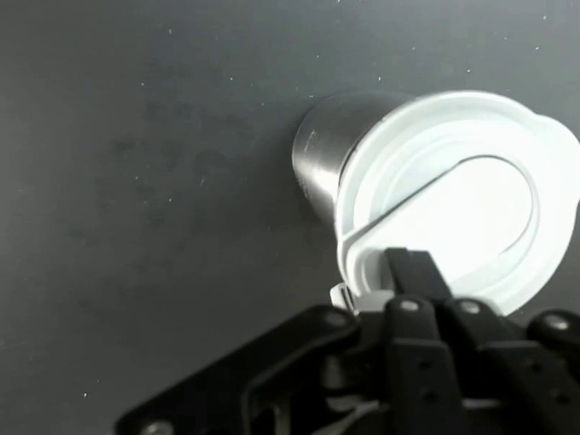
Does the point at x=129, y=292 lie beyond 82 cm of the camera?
No.
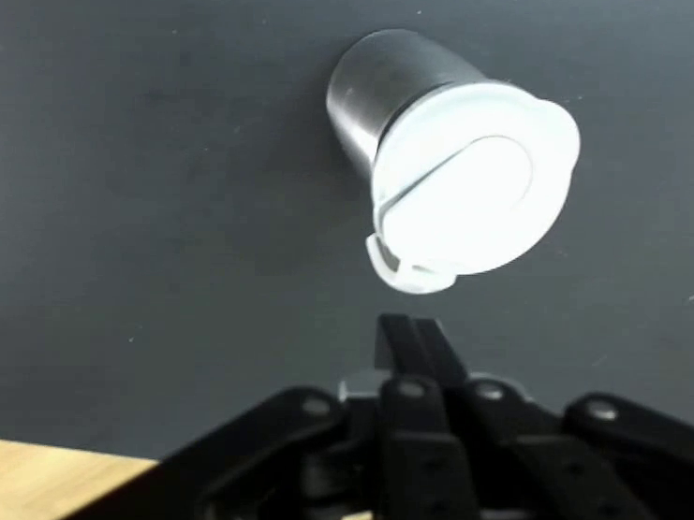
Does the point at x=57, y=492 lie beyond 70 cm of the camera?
Yes.
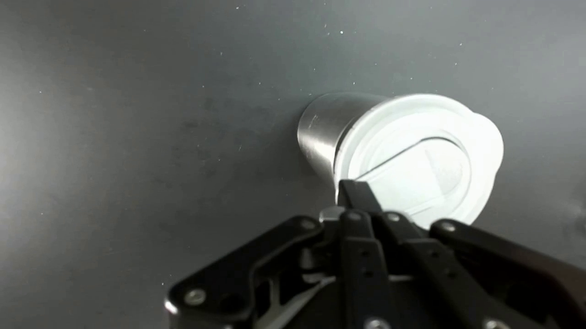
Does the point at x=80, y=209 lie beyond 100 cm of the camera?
No.
